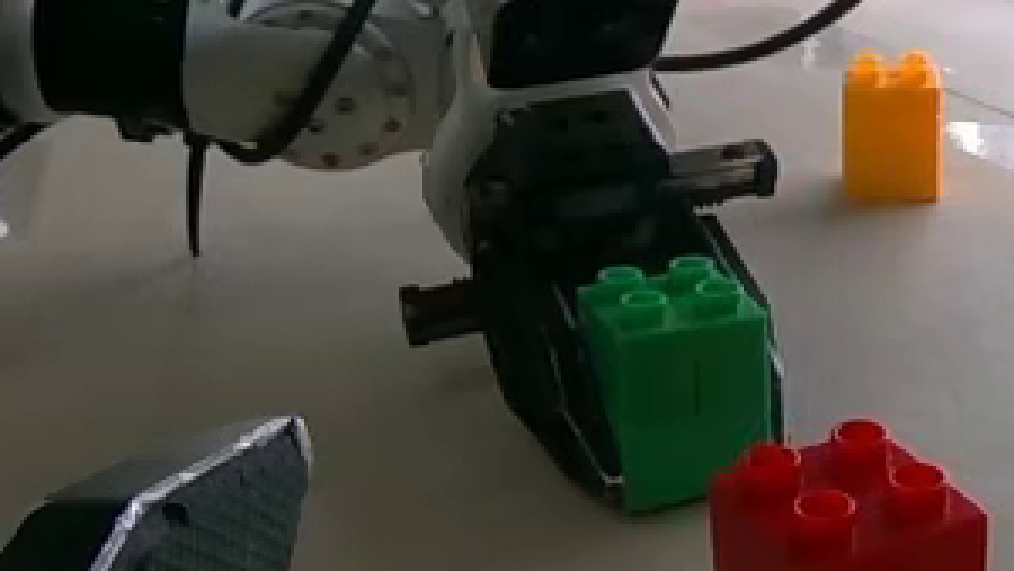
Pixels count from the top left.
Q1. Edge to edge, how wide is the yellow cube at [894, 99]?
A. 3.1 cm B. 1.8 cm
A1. A.

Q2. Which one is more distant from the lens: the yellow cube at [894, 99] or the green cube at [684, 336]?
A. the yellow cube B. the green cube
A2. A.

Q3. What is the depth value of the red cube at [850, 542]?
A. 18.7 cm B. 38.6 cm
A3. A.

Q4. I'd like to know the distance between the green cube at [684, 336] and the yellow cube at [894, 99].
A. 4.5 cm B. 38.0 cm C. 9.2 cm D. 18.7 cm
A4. D.

